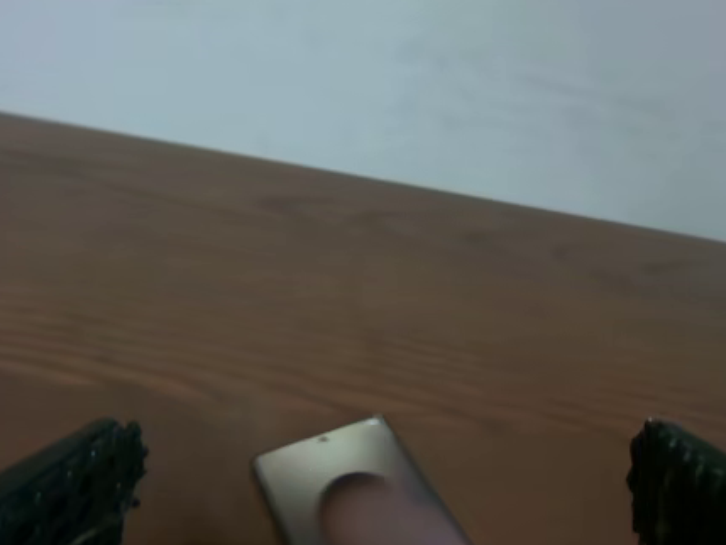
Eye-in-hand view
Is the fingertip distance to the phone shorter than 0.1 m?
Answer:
No
